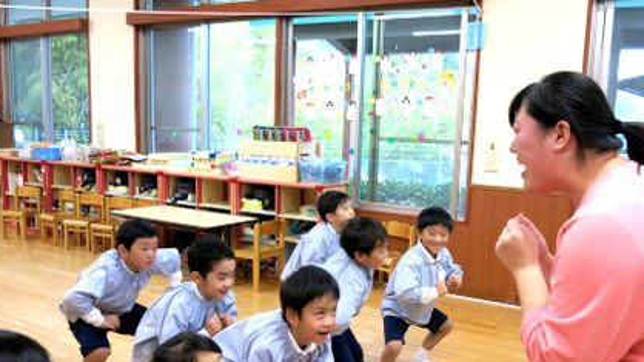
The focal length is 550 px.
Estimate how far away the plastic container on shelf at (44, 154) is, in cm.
642.6
